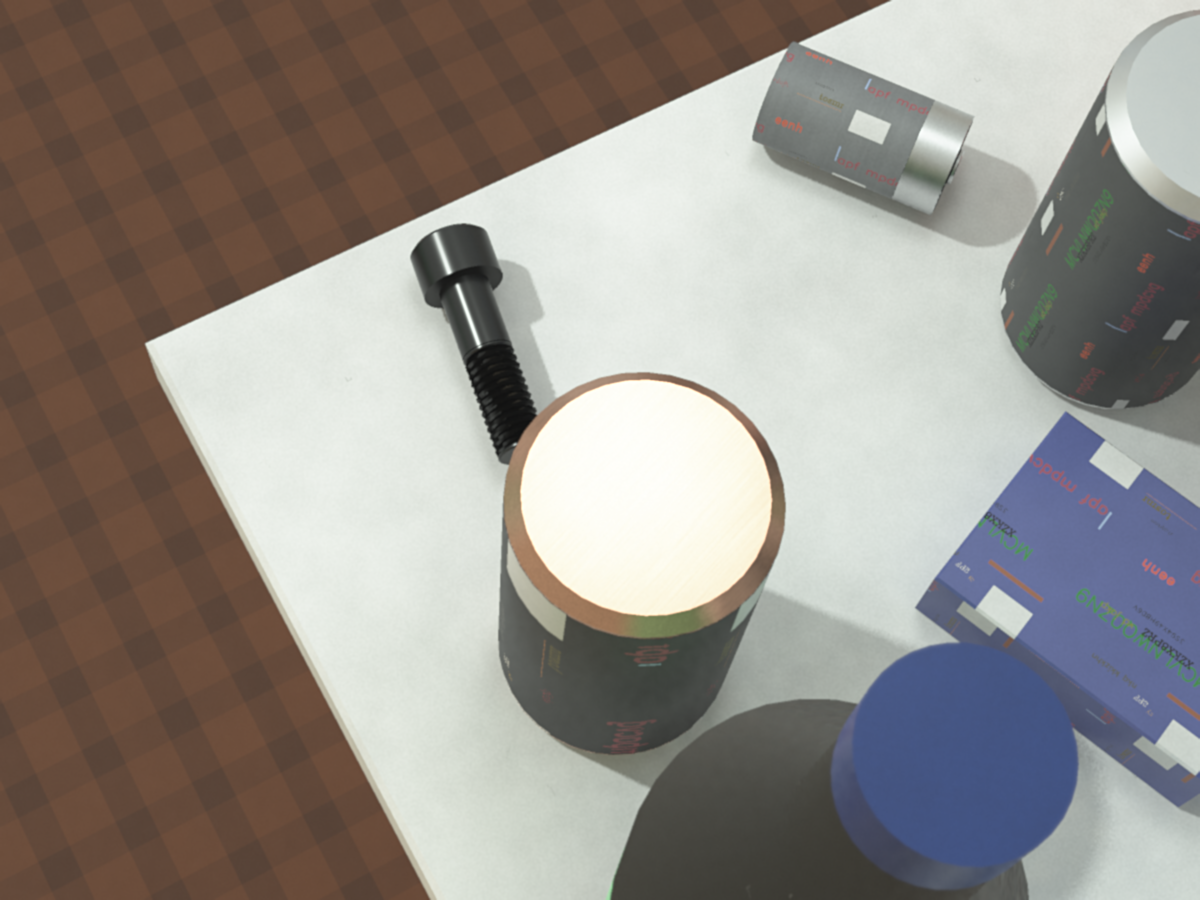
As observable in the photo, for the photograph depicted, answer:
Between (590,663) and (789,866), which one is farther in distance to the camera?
(590,663)

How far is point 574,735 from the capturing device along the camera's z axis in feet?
1.816

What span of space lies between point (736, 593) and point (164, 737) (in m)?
0.980

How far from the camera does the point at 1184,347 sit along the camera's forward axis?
0.575 m

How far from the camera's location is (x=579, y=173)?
25.17 inches

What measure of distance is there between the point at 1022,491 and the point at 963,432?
0.042 m

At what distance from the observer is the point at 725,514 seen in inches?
18.45

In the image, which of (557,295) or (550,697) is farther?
(557,295)

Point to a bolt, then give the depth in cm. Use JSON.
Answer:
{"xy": [477, 326], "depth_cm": 59.5}

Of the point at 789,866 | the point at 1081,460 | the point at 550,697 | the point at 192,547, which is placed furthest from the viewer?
the point at 192,547

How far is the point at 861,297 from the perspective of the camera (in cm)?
62.9

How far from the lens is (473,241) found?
60.2cm

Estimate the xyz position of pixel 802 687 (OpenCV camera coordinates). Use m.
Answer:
(0.058, 0.068, 0.581)

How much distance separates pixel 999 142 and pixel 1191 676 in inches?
7.46

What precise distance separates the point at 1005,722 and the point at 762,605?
0.321 meters

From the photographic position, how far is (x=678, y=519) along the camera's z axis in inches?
18.40

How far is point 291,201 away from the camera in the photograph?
5.025 feet

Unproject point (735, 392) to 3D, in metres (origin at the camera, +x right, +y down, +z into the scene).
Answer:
(0.041, -0.017, 0.614)
